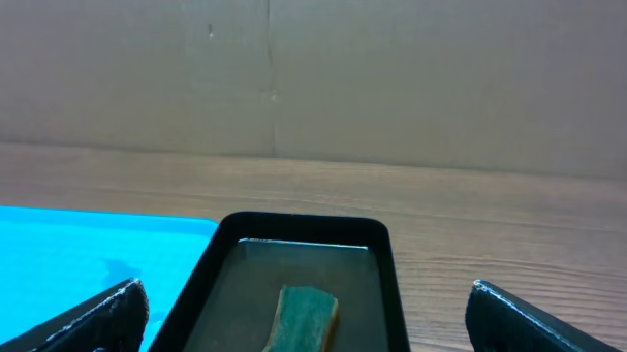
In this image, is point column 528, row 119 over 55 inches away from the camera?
Nope
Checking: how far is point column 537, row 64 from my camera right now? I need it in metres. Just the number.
0.525
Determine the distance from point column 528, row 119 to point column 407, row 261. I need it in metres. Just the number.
0.364
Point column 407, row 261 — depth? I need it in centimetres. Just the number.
38.2
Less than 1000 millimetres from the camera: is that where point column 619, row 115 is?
Yep
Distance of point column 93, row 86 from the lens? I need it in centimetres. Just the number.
62.6
